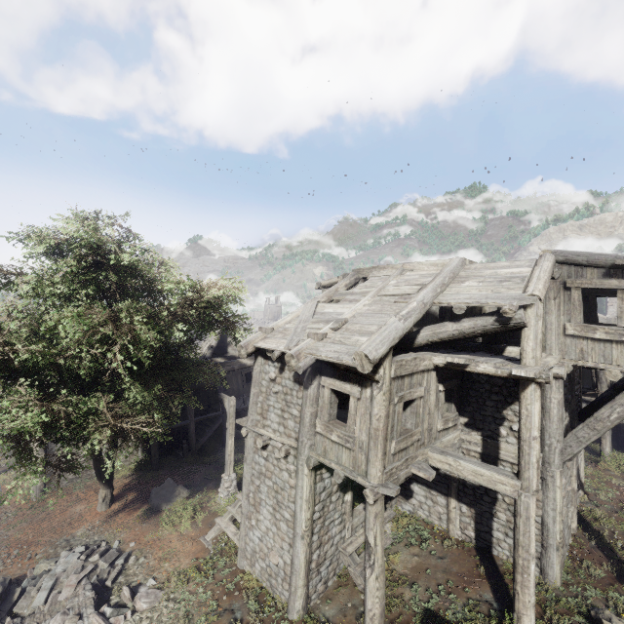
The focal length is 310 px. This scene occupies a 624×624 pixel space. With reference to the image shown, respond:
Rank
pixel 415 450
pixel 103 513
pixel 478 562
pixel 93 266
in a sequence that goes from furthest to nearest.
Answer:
pixel 103 513 > pixel 93 266 > pixel 478 562 > pixel 415 450

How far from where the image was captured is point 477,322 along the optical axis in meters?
8.05

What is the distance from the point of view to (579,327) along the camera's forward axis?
8422mm

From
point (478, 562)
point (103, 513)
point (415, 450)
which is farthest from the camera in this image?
point (103, 513)

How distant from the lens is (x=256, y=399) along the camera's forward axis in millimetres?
10594

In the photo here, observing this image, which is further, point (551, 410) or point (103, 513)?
point (103, 513)

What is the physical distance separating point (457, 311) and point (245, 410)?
20.1 metres

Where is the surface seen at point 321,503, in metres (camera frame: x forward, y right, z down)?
(9.09, 0.27, 5.58)

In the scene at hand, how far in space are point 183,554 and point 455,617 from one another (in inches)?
365

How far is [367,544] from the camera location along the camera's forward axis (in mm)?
7387

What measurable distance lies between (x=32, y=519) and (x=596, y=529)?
23343mm

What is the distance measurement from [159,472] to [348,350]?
1630 cm

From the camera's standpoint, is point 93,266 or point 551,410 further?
point 93,266

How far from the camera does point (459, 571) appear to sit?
9250 millimetres

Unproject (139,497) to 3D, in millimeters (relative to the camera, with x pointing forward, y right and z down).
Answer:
(15641, -8627, 9311)

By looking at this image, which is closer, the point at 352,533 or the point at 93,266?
the point at 352,533

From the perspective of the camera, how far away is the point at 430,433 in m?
9.12

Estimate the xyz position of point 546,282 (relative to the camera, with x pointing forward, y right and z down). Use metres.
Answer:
(7.76, 5.83, -0.74)

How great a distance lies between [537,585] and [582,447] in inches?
159

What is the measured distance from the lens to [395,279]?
37.5 ft

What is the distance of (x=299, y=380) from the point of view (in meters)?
9.27

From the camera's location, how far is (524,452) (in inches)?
289

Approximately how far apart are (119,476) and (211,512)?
7.67 metres
